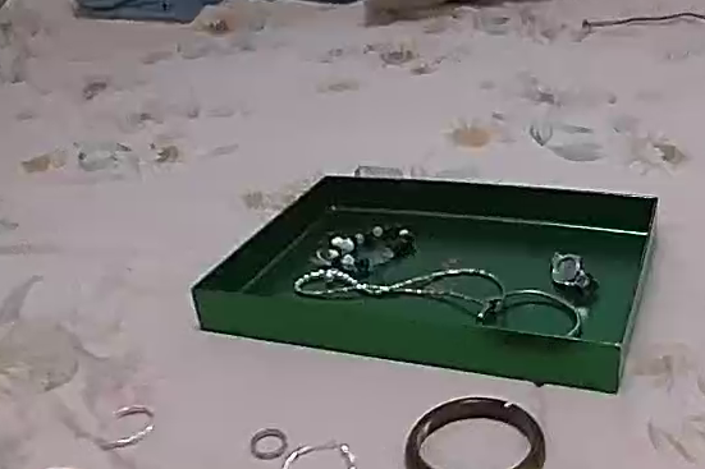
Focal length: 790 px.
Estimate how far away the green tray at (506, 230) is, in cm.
60.8
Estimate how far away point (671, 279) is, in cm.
54.0
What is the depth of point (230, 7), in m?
1.578
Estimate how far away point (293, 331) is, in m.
0.531
